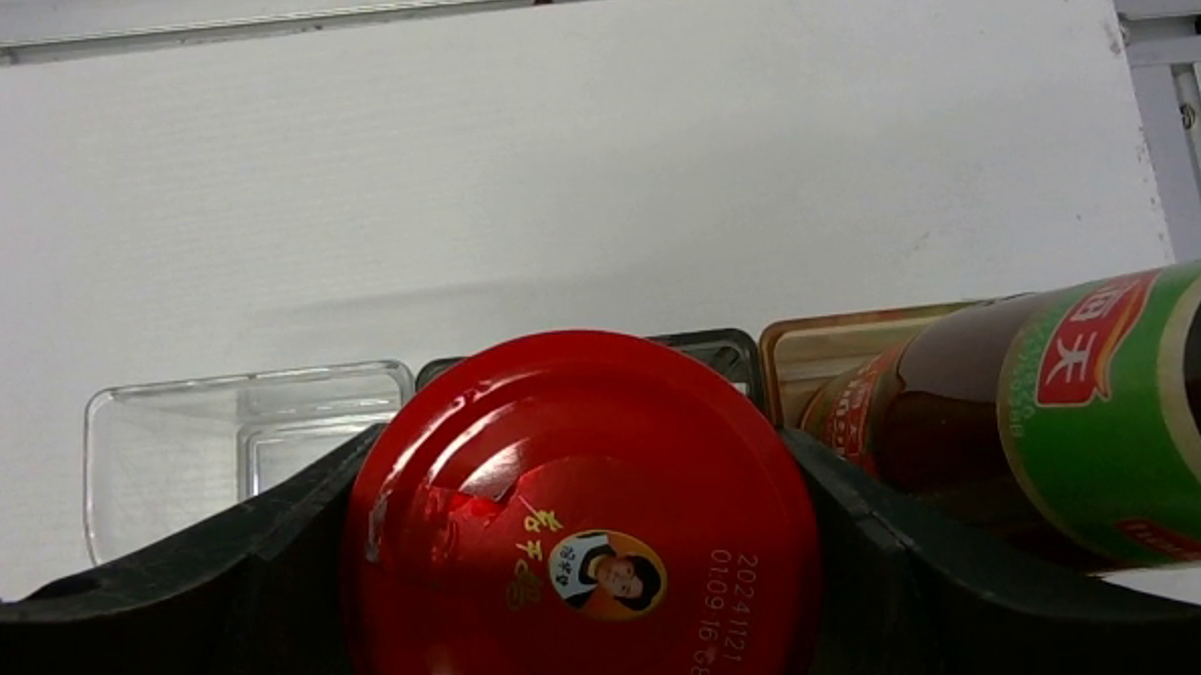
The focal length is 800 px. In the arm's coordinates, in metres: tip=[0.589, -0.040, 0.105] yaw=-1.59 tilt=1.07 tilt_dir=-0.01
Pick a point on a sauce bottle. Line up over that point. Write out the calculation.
Sauce bottle: at (1075, 416)
Going straight down, the gripper lands at: (583, 442)
Gap right in the picture ~ 0.065 m
Gap up in the picture ~ -0.001 m
Picture right, in the arm's axes = (cos(yaw), sin(yaw)) = (cos(-1.59), sin(-1.59)) = (-0.019, -1.000)
Picture up, in the arm's axes = (-sin(yaw), cos(yaw)) = (1.000, -0.019)
Move = gap right * picture right + gap up * picture up = 0.065 * (-0.019, -1.000) + (-0.001) * (1.000, -0.019) = (-0.002, -0.065) m
Goal = tip + move = (0.589, -0.040) + (-0.002, -0.065) = (0.587, -0.105) m
Distance to move = sqrt((-0.002)**2 + (-0.065)**2) = 0.065 m
Already lined up (within 0.02 m)? 0.065 >= 0.02, so no
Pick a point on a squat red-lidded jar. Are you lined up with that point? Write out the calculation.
Squat red-lidded jar: at (581, 557)
Going straight down, the gripper lands at: (583, 442)
Gap right in the picture ~ 0.001 m
Gap up in the picture ~ -0.018 m
Picture right, in the arm's axes = (cos(yaw), sin(yaw)) = (cos(-1.59), sin(-1.59)) = (-0.019, -1.000)
Picture up, in the arm's axes = (-sin(yaw), cos(yaw)) = (1.000, -0.019)
Move = gap right * picture right + gap up * picture up = 0.001 * (-0.019, -1.000) + (-0.018) * (1.000, -0.019) = (-0.018, -0.001) m
Goal = tip + move = (0.589, -0.040) + (-0.018, -0.001) = (0.571, -0.041) m
Distance to move = sqrt((-0.018)**2 + (-0.001)**2) = 0.018 m
Lined up (within 0.02 m)? 0.018 < 0.02, so yes
